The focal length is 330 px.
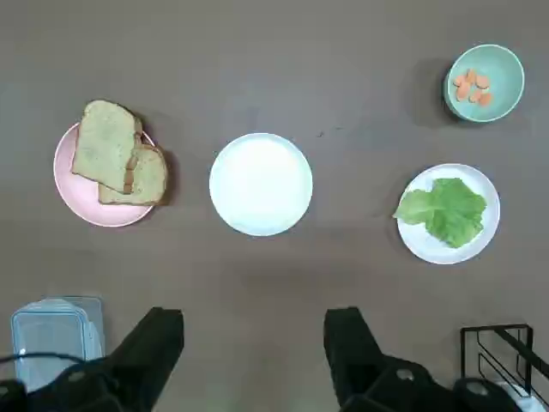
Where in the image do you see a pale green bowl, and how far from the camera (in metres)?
[485, 83], 0.572 metres

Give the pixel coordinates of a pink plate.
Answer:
(69,201)

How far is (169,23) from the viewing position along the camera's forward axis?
57.7cm

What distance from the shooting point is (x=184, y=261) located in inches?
25.12

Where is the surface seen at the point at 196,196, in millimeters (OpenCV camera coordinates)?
(-150, -25, 619)

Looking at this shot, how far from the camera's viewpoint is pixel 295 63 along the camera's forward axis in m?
0.582

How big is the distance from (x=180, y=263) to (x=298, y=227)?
23.7 cm

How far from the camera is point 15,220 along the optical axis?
2.082 feet

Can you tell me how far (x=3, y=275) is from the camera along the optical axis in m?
0.652

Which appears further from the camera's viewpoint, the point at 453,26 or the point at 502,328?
the point at 502,328

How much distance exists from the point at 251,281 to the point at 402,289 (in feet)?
0.954

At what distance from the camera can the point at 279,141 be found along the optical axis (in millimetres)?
591

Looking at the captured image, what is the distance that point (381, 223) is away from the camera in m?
0.618

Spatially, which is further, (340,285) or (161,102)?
(340,285)

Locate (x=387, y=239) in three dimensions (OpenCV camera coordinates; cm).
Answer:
(20.7, 5.5, 62.2)

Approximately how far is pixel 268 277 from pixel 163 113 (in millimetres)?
361

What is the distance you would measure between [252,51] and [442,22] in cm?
33.1

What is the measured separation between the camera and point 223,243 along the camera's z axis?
0.631 metres

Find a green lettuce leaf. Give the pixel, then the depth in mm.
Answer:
(451, 210), 594 mm

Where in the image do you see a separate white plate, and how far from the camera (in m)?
(421, 245), 0.615 m

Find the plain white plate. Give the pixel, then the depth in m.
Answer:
(261, 184), 0.594 m
